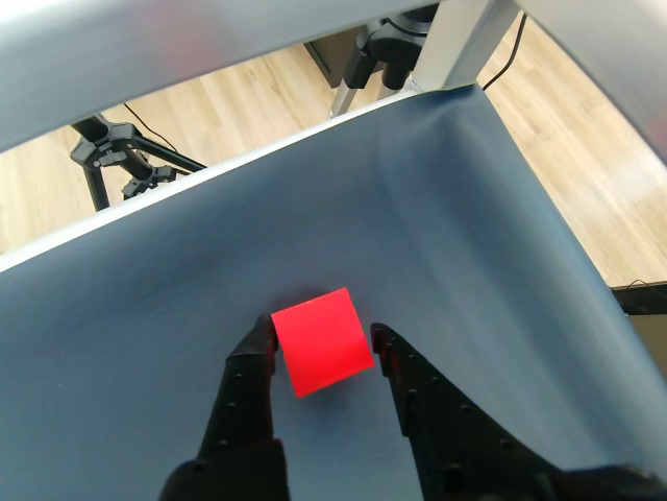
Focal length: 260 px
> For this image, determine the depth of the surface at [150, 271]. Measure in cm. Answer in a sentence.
Looking through the camera, the surface at [150, 271] is about 16.9 cm away.
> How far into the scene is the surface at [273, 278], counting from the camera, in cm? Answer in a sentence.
Looking through the camera, the surface at [273, 278] is about 17.3 cm away.
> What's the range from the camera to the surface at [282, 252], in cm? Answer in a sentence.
The camera is separated from the surface at [282, 252] by 17.7 cm.
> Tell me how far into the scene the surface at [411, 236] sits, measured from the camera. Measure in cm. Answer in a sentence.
The image puts the surface at [411, 236] at a depth of 18.5 cm.
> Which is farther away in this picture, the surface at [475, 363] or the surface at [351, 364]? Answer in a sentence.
Of the surface at [475, 363] and the surface at [351, 364], the one sitting further away is the surface at [475, 363].
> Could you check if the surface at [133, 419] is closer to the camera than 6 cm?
No
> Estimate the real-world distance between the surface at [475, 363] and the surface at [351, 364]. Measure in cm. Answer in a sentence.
Going straight from the surface at [475, 363] to the surface at [351, 364] covers 9.6 cm.
